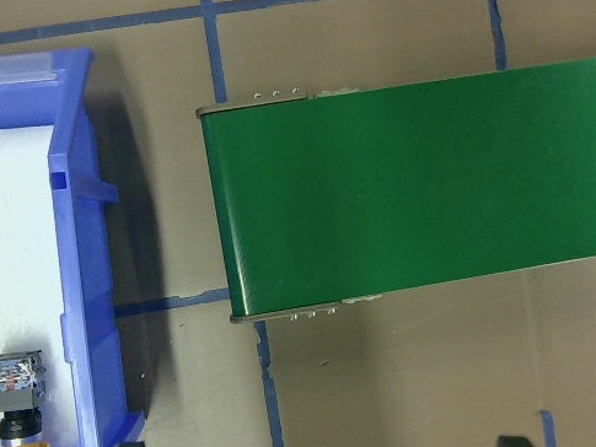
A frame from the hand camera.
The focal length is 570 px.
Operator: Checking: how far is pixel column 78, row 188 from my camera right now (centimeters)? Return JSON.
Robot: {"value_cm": 37.4}
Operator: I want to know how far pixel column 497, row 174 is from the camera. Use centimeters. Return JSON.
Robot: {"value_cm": 43.6}
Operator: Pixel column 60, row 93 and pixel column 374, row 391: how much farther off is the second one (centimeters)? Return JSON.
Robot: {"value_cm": 7.9}
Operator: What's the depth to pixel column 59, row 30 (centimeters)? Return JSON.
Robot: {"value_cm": 47.3}
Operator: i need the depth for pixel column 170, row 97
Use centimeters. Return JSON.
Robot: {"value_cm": 48.1}
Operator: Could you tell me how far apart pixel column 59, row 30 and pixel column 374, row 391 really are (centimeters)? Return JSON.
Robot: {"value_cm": 40.5}
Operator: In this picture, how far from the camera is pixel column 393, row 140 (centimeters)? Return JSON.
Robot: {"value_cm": 42.8}
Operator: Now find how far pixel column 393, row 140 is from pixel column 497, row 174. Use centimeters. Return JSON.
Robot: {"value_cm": 8.2}
